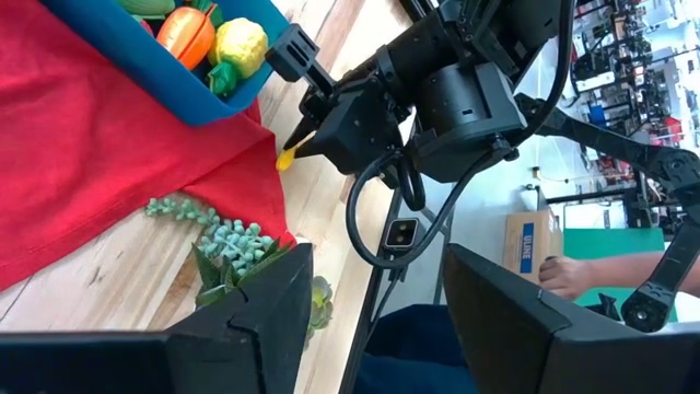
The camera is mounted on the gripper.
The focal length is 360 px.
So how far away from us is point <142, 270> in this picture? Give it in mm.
275 mm
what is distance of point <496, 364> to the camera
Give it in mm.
76 mm
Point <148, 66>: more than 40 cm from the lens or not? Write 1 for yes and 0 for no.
0
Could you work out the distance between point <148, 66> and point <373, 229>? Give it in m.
0.328 m
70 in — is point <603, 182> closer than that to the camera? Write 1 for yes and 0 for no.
0
